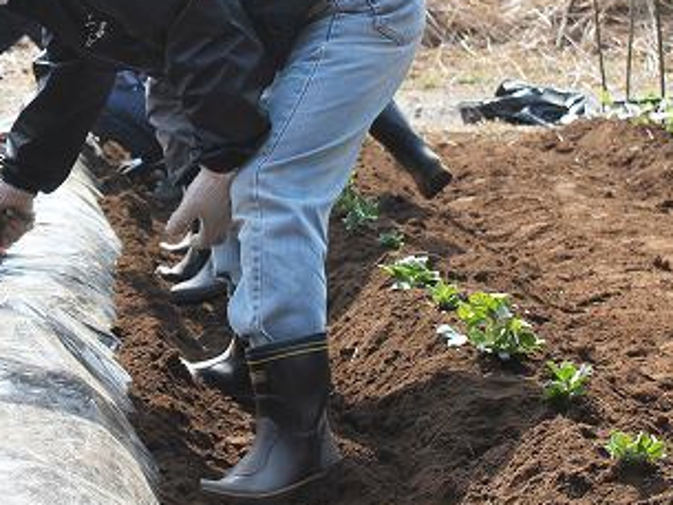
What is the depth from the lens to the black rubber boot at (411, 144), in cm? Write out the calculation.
Edges: (379, 114), (444, 190)
Physical span across the view ≈ 33.6 cm
Span in pixels = √((444 - 379)² + (190 - 114)²) = 100 px
Focal length ≈ 1850 px
Depth = focal length × physical span / span in pixels = 1850 × 33.6 / 100 = 621.6 cm
